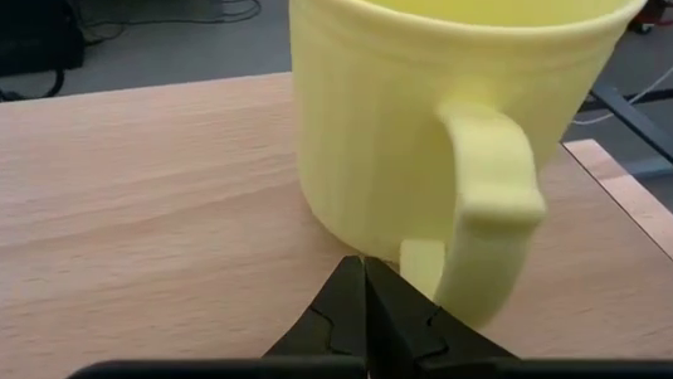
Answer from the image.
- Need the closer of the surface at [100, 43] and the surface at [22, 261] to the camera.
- The surface at [22, 261].
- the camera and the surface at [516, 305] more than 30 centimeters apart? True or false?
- False.
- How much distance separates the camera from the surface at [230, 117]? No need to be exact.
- 20 centimeters.
